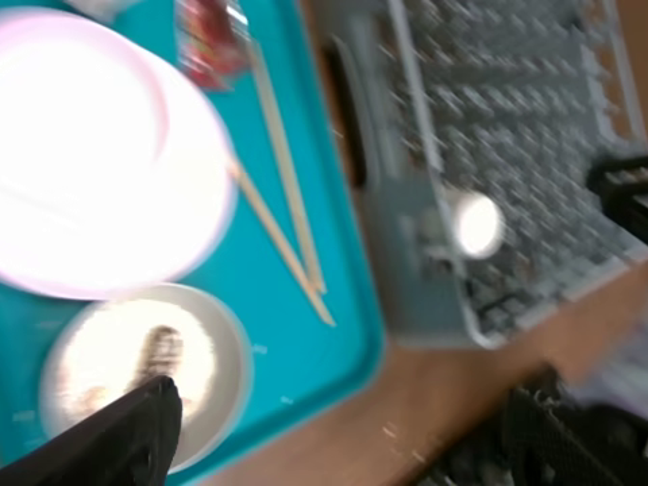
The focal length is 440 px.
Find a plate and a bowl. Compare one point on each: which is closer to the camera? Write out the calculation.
Plate: pixel (60, 149), depth ≈ 26.9 cm
Bowl: pixel (142, 365), depth ≈ 30.1 cm
Compare the depths: 26.9 < 30.1
Answer: plate
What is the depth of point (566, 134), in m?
0.65
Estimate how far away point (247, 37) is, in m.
0.40
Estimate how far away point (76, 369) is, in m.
0.28
